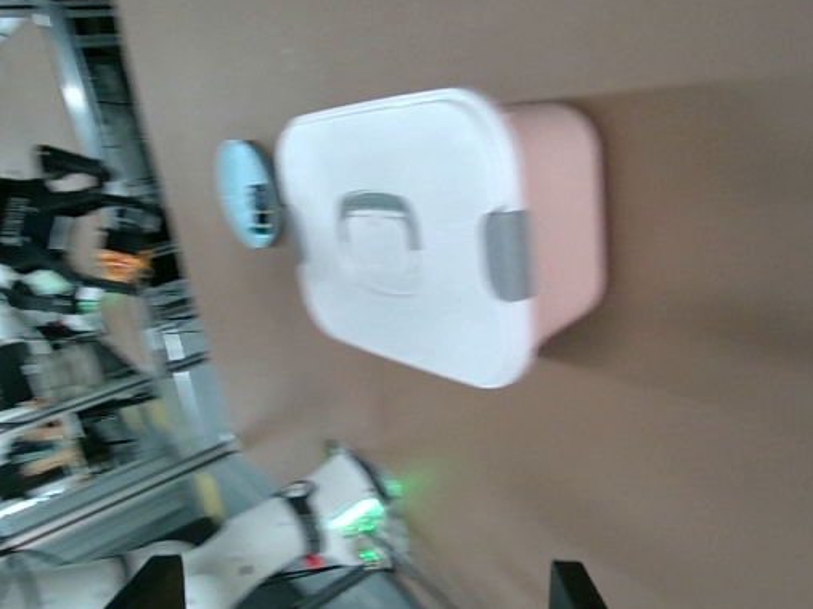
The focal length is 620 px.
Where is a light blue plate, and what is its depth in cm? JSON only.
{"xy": [246, 188], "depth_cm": 107.4}
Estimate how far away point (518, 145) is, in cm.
43.5
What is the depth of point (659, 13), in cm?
45.7
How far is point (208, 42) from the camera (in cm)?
103.3
